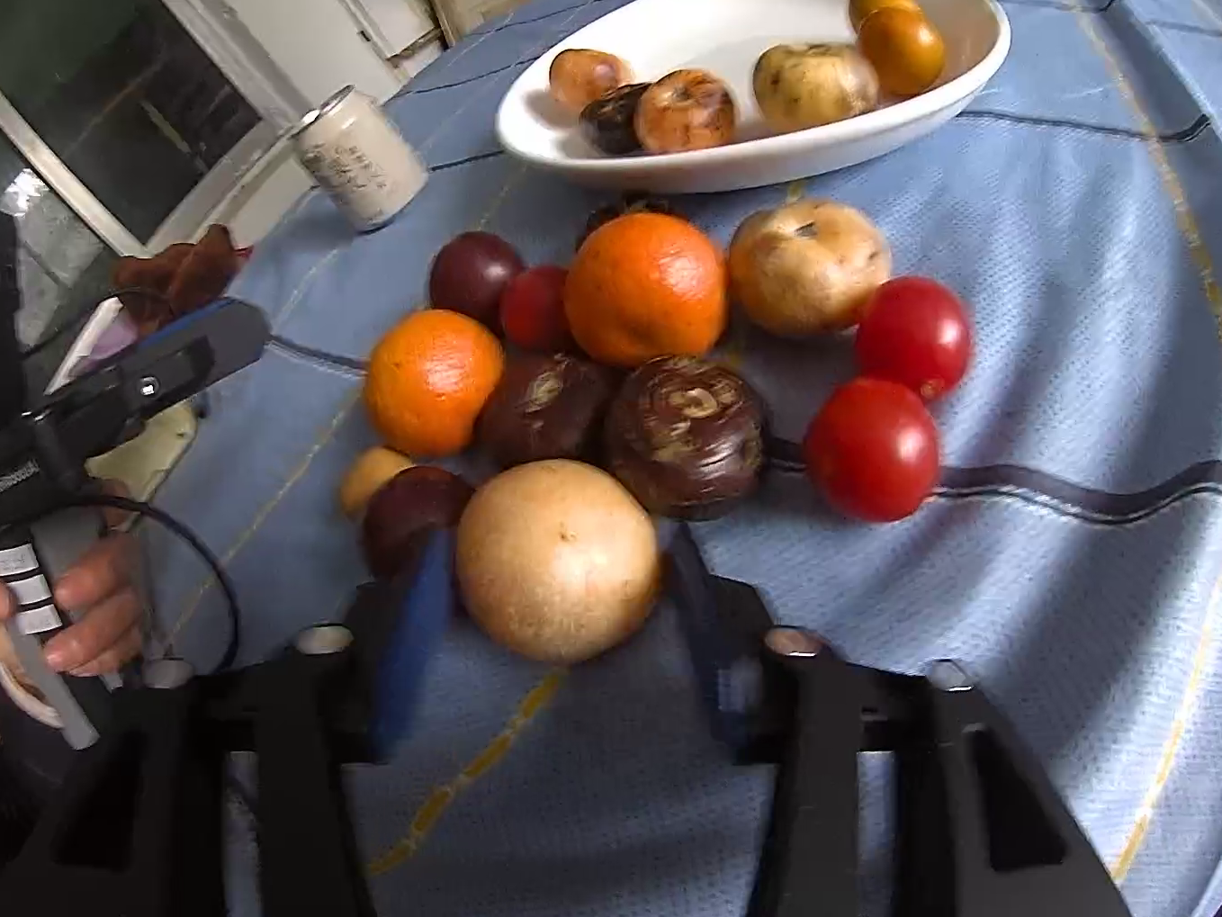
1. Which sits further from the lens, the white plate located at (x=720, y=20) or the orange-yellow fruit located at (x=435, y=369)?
the white plate
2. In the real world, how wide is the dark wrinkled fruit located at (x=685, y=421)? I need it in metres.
~0.036 metres
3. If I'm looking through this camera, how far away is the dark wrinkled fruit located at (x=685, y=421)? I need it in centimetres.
~12.0 centimetres
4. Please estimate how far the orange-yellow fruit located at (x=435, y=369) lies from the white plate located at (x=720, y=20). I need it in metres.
~0.294 metres
